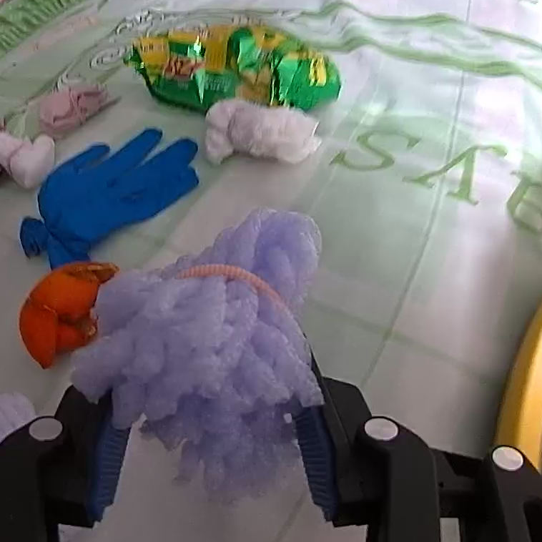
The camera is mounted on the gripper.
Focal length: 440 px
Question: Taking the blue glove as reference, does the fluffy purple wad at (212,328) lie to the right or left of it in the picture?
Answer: right

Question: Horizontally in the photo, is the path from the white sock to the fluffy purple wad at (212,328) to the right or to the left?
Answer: right

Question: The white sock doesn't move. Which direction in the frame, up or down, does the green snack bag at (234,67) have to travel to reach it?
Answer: down

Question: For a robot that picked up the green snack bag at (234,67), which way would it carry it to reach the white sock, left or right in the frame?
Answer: left

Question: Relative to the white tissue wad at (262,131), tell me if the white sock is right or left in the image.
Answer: left

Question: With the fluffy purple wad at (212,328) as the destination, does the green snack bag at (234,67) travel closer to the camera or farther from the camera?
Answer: closer

